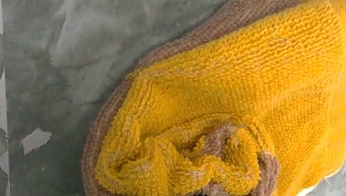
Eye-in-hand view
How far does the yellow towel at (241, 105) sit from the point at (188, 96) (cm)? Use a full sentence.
In the real scene, the point at (188, 96) and the yellow towel at (241, 105) are separated by 1.7 centimeters, point to point.
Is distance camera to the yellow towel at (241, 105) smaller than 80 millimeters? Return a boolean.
false
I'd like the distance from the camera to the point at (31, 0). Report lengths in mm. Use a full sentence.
Measured from the camera, the point at (31, 0) is 113 millimeters away.
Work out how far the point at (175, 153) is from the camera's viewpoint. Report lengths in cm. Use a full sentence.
The point at (175, 153) appears at a camera distance of 12.3 centimeters.
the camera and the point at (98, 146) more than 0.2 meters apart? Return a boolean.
false
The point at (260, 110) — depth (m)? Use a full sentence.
The distance between the lens and the point at (260, 110) is 0.136 meters.
